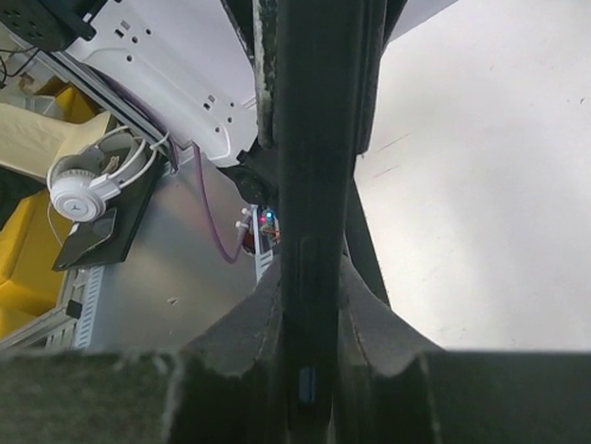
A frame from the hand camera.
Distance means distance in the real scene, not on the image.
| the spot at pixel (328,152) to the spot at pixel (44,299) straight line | 2531 millimeters. |
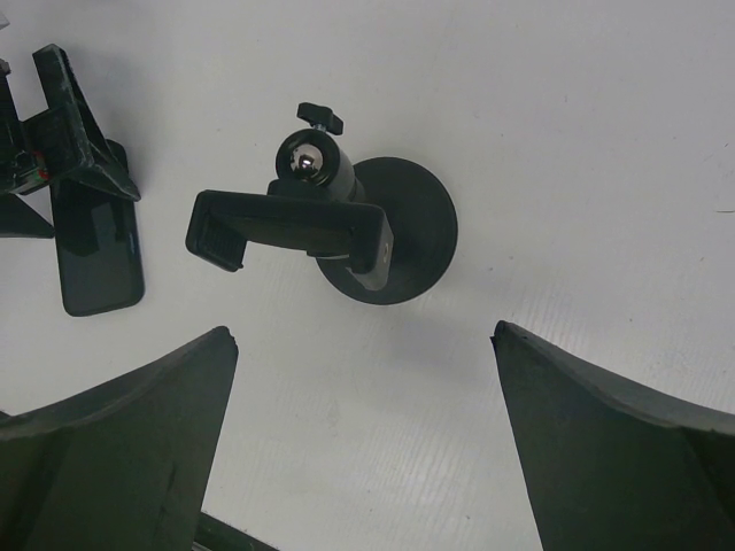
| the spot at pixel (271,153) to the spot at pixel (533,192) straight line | 210 millimeters. |
